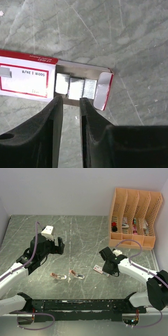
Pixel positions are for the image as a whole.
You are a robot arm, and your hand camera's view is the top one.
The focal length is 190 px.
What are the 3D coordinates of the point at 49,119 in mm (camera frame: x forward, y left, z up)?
(97, 18, -18)

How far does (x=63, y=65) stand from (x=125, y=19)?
61 mm

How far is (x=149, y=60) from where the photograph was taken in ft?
0.521

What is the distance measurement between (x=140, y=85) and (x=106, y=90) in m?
0.031

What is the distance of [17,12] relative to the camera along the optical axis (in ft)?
0.490

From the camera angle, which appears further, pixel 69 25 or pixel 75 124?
pixel 75 124

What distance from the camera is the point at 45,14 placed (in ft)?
0.486

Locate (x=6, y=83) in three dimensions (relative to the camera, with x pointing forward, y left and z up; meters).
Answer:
(0.165, 0.068, 0.001)

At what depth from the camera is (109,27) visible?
0.149m

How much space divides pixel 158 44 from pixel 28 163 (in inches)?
5.29

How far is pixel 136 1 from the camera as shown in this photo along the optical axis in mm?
139

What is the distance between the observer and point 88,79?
0.169m

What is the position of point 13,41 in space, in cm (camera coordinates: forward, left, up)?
(16.1, 6.0, 3.7)

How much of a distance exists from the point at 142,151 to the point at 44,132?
5.6 cm

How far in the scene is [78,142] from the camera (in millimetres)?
207

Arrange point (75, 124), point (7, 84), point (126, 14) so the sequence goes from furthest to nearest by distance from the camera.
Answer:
point (75, 124) > point (7, 84) > point (126, 14)

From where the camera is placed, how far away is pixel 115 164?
33 millimetres

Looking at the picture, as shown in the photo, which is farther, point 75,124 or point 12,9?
point 75,124

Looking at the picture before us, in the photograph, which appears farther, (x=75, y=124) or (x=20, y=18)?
(x=75, y=124)

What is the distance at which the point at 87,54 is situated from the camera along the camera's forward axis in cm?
16.1

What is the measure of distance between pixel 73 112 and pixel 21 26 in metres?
0.092

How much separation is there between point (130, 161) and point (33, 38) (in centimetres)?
14.5

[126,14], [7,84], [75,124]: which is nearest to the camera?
[126,14]
